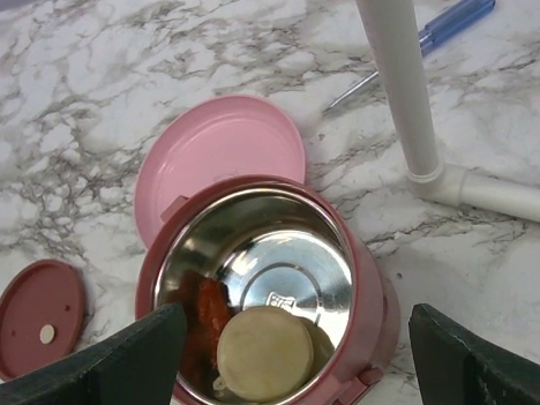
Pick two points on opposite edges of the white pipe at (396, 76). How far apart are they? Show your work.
True span ≈ 2.4 cm
Opposite edges: (381, 81), (423, 68)
Apparent span = √((423 - 381)² + (81 - 68)²) = 44 px
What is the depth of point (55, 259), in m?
0.545
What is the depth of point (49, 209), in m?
0.572
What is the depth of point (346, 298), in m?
0.291
